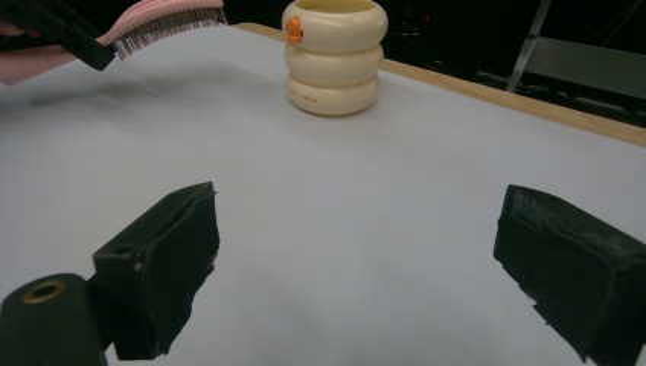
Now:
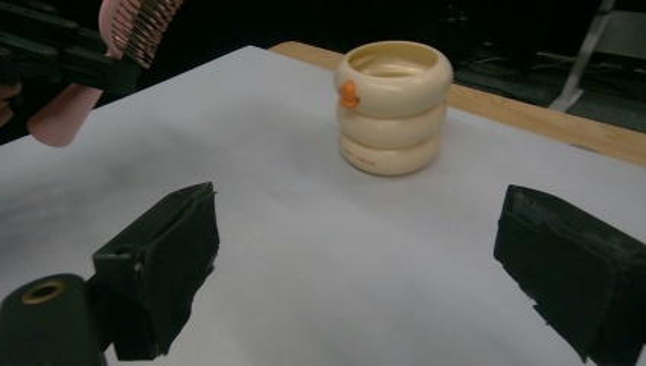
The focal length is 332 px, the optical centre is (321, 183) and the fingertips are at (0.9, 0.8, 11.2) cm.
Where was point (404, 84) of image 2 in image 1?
[344, 21]
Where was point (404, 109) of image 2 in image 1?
[344, 45]
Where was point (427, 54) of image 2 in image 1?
[365, 3]
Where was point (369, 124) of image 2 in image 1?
[312, 60]
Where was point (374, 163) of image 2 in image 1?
[316, 101]
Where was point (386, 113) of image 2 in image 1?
[327, 48]
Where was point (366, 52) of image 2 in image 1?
[311, 1]
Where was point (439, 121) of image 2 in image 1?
[376, 64]
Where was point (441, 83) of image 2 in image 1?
[377, 26]
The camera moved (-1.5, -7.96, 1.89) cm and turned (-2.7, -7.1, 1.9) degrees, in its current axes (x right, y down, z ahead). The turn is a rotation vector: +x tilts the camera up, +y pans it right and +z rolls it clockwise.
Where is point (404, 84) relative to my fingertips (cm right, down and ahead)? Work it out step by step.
Same point in image 1: (344, 21)
Lens distortion: small
Corrected for the turn = (344, 21) rotated by (2.7, 7.1, -1.9) degrees = (381, -3)
Shift in y = -3 - 84 = -87 px
Pixels from centre = -3 - 183 = -186 px
Depth = (focal length × move down - pixels from centre × move ahead) / shift = (332 × (-7.96) - (-186) × 1.89) / (-87) = (-2642.72 - (-351.54)) / (-87) = -2291.18 / (-87) = 26.3 cm
Right of the camera = (x - centre x) × depth / focal length = (404 - 321) × 26.3 / 332 = 6.6 cm
Down from the camera = (y - centre y) × depth / focal length = (84 - 183) × 26.3 / 332 = -7.8 cm
From the fingertips = (right, down, depth) - fingertips = (6.6, -7.8, 26.3) - (0.9, 0.8, 11.2) = (5.7, -8.6, 15.1) cm
Would closing now pinch that exact spot? no
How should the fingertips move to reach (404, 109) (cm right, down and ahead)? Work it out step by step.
Same point in image 1: (344, 45)
Lens distortion: small
Corrected for the turn = (344, 45) rotated by (2.7, 7.1, -1.9) degrees = (382, 22)
Shift in y = 22 - 109 = -87 px
Pixels from centre = 22 - 183 = -161 px
Depth = (focal length × move down - pixels from centre × move ahead) / shift = (332 × (-7.96) - (-161) × 1.89) / (-87) = (-2642.72 - (-304.29)) / (-87) = -2338.43 / (-87) = 26.9 cm
Right of the camera = (x - centre x) × depth / focal length = (404 - 321) × 26.9 / 332 = 6.7 cm
Down from the camera = (y - centre y) × depth / focal length = (109 - 183) × 26.9 / 332 = -6.0 cm
From the fingertips = (right, down, depth) - fingertips = (6.7, -6.0, 26.9) - (0.9, 0.8, 11.2) = (5.8, -6.8, 15.7) cm
Would closing now pinch that exact spot? no
